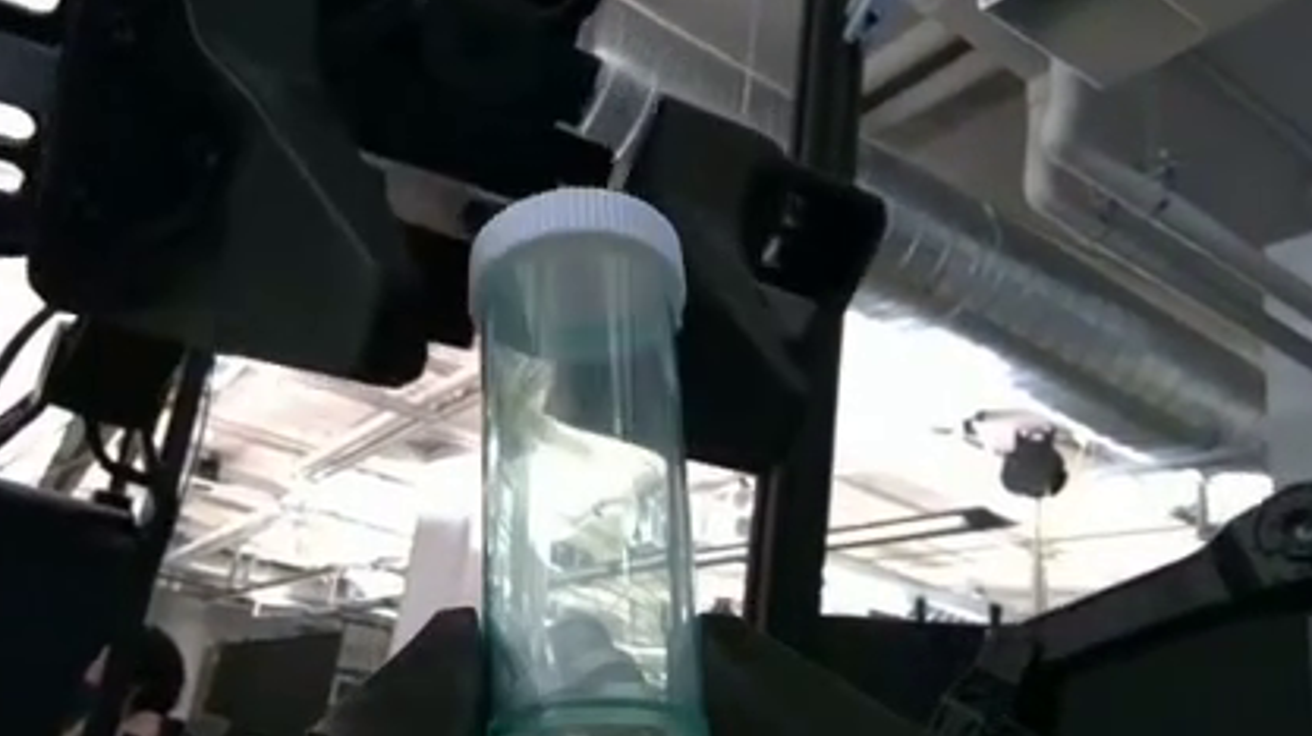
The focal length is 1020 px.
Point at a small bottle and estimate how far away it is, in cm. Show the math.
Pixel: (580, 290)
Endpoints: (486, 487), (684, 478)
Size in pixels = sqrt((684 - 486)**2 + (487 - 478)**2) = 198 px
Real size ~ 2.1 cm
Distance = focal length * real size / size in pixels = 1020 * 2.1 / 198 = 10.8 cm
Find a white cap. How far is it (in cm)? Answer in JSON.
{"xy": [602, 212], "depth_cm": 11.4}
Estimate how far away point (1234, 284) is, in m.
3.01
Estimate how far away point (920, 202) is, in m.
2.89
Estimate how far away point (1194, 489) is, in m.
4.33
